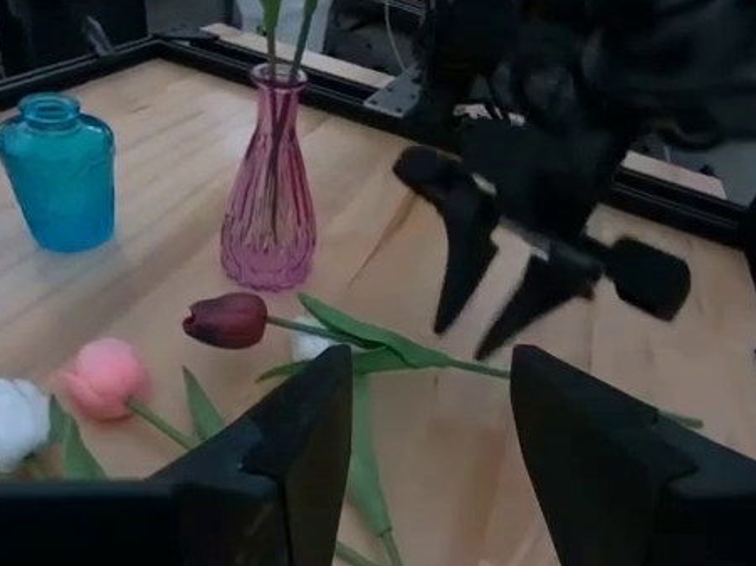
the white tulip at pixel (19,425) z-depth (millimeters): 239
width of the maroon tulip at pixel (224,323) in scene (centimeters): 3
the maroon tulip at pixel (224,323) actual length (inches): 2
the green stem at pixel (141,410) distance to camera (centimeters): 29
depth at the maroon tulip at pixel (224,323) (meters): 0.31
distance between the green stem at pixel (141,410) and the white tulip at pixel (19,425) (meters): 0.06
